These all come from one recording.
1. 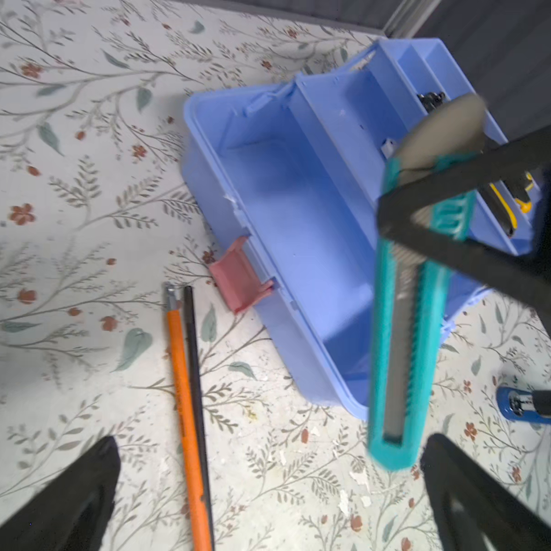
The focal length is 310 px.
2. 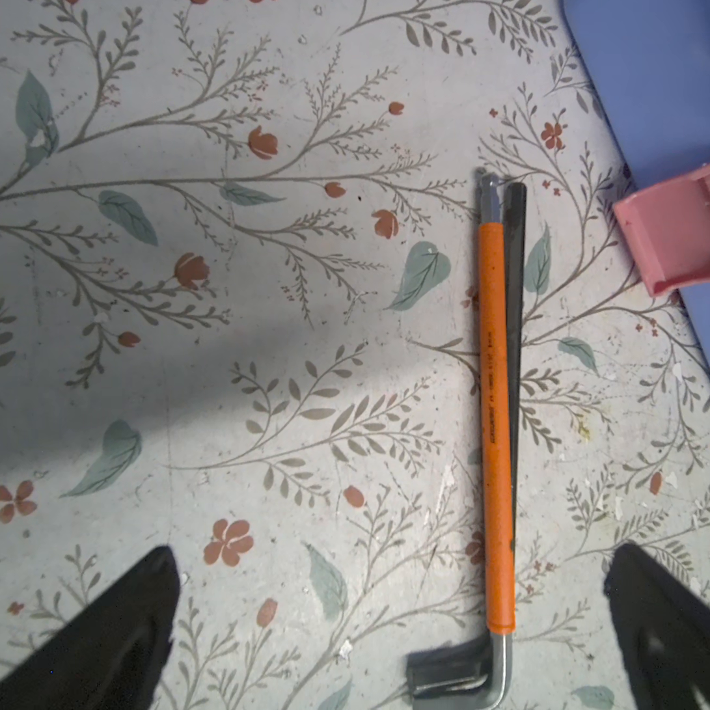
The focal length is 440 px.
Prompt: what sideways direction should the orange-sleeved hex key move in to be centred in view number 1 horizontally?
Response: Right.

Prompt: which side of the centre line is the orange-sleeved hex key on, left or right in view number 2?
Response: Right.

